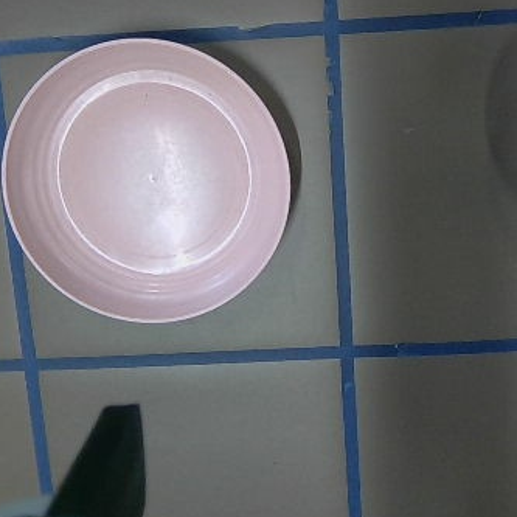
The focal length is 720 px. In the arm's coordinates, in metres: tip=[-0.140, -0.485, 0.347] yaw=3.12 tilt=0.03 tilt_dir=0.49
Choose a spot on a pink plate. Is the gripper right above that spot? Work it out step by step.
Pink plate: pixel (148, 177)
Where the gripper would land: (337, 172)
Offset right in the picture ≈ -0.138 m
Offset up in the picture ≈ -0.002 m
Picture right, in the arm's axes = (cos(yaw), sin(yaw)) = (cos(3.12), sin(3.12)) = (-1.000, 0.022)
Picture up, in the arm's axes = (-sin(yaw), cos(yaw)) = (-0.022, -1.000)
Move = offset right × picture right + offset up × picture up = -0.138 × (-1.000, 0.022) + (-0.002) × (-0.022, -1.000) = (0.138, -0.001) m
New position = tip + move = (-0.140, -0.485) + (0.138, -0.001) = (-0.002, -0.486) m
Length of the move = √(0.138² + (-0.001)²) = 0.138 m
Lined up (within 0.02 m)? 0.138 ≥ 0.02, so no
